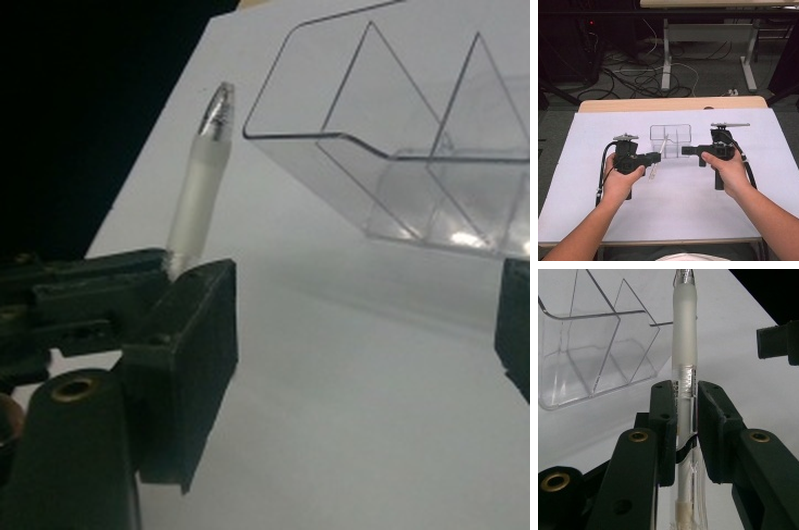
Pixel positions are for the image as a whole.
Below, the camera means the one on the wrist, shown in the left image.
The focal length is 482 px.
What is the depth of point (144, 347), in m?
0.066
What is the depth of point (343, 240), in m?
0.288
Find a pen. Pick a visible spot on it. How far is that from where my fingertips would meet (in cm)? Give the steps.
Where the fingertips would meet: at (364, 291), depth ≈ 11.2 cm
Pen: at (199, 182), depth ≈ 14.1 cm
Forward = object depth − fingertip depth = 14.1 − 11.2 = 2.9 cm
Right of the fingertips ≈ -4.6 cm
Down from the fingertips ≈ -3.1 cm
Distance = √(forward² + right² + down²) = √(2.9² + (-4.6)² + (-3.1)²) = 6.3 cm
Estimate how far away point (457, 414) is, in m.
0.207
